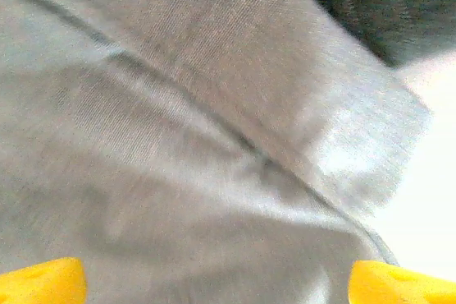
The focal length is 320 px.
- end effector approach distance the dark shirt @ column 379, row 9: 3.2 centimeters
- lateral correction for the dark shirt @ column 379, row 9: right: 4.7 centimeters
